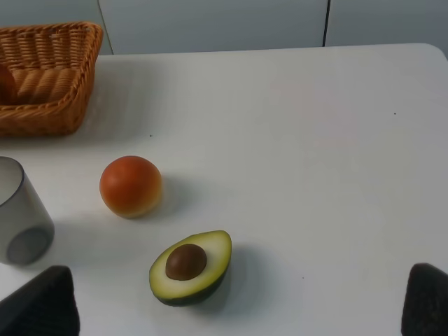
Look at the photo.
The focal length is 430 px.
required jaw opening for the orange-red fruit at (131, 180): 2.4 in
farther one between the orange-red fruit at (131, 180) and the halved avocado at (178, 293): The orange-red fruit
